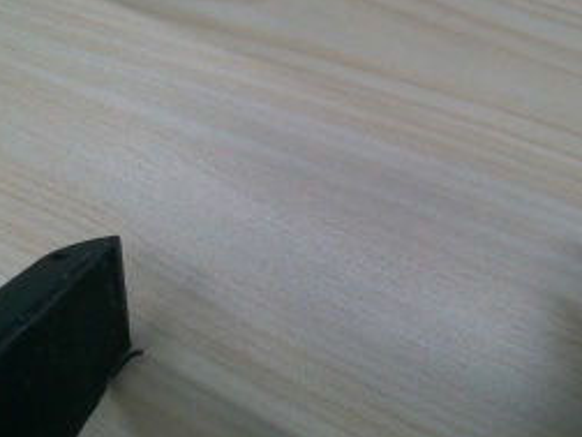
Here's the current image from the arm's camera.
Question: The surface at (255, 91): less than 4 inches from camera?
Answer: No

Question: Find the distance between the surface at (345, 218) and the camera. Answer in inches. Number only.
Answer: 4.3

Question: If you measured from the camera, how much farther would the surface at (12, 3) be than the surface at (243, 341)? Answer in inches. Number only.
Answer: 1.8

Question: What distance separates the surface at (333, 56) from the camera? Answer in inches. Number only.
Answer: 5.1

Question: Is the camera more than 10 inches away from the surface at (58, 176)?
Answer: No

Question: How far from the surface at (58, 176) is the surface at (264, 345)? Answer in inches. Number only.
Answer: 2.5

Question: need distance the surface at (333, 56) to the surface at (12, 3)
Answer in inches. Number only.
Answer: 3.7

Question: What is the true 3D distance from the surface at (255, 91) to the surface at (243, 341)? Answer in inches. Number only.
Answer: 2.5

